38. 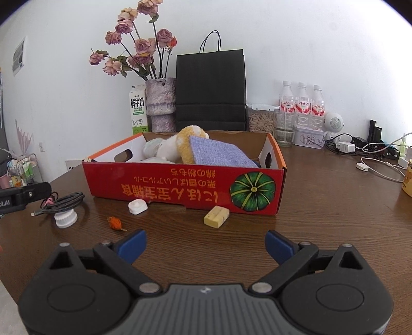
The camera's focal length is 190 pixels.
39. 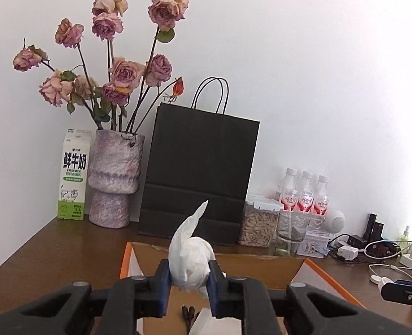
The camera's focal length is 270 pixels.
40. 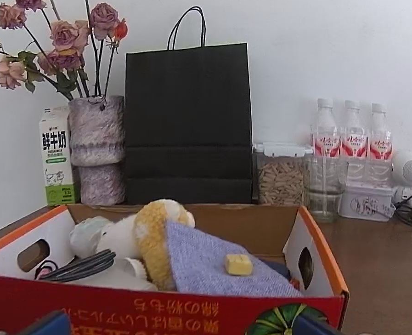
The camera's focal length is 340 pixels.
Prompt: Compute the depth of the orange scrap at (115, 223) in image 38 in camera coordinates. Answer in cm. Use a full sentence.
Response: The orange scrap at (115, 223) in image 38 is at a depth of 23.2 centimetres.

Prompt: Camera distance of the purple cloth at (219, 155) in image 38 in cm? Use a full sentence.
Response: The purple cloth at (219, 155) in image 38 lies at roughly 31.4 centimetres from the camera.

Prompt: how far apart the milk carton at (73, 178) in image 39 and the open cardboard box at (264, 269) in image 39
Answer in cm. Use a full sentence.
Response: A string stretched from the milk carton at (73, 178) in image 39 to the open cardboard box at (264, 269) in image 39 would measure 49.4 centimetres.

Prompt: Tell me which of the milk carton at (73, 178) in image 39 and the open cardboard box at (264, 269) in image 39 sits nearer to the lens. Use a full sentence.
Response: Of the milk carton at (73, 178) in image 39 and the open cardboard box at (264, 269) in image 39, the lower depth value goes to the open cardboard box.

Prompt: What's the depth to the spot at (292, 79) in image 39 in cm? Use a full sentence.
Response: The depth of the spot at (292, 79) in image 39 is 78.4 centimetres.

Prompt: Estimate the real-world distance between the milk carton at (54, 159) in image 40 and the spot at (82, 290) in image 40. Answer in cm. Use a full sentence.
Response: Measured in 3D, the distance from the milk carton at (54, 159) in image 40 to the spot at (82, 290) in image 40 is 58.5 centimetres.

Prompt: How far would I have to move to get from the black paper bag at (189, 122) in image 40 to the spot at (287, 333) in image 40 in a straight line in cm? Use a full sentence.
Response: The distance from the black paper bag at (189, 122) in image 40 to the spot at (287, 333) in image 40 is 50.1 centimetres.

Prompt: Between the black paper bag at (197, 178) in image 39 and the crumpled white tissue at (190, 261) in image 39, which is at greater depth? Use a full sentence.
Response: Measured from the camera, the farther of the black paper bag at (197, 178) in image 39 and the crumpled white tissue at (190, 261) in image 39 is the black paper bag.

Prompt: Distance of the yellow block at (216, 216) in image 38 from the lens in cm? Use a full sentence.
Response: Looking through the camera, the yellow block at (216, 216) in image 38 is about 24.1 centimetres away.

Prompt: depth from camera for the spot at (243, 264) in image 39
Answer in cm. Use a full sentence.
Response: The camera is separated from the spot at (243, 264) in image 39 by 44.3 centimetres.

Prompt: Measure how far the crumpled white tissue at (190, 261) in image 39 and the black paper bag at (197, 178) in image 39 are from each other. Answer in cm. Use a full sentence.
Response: The straight-line distance between the crumpled white tissue at (190, 261) in image 39 and the black paper bag at (197, 178) in image 39 is 54.0 centimetres.

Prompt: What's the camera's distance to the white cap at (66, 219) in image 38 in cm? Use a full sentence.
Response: The distance from the camera to the white cap at (66, 219) in image 38 comes out to 23.4 centimetres.

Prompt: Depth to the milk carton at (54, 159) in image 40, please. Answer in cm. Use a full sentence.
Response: Measured from the camera, the milk carton at (54, 159) in image 40 is 73.3 centimetres away.

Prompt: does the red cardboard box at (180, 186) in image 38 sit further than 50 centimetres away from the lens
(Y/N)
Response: N

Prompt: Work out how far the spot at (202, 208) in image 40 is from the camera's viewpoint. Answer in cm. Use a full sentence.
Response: The distance from the camera to the spot at (202, 208) in image 40 is 43.4 centimetres.

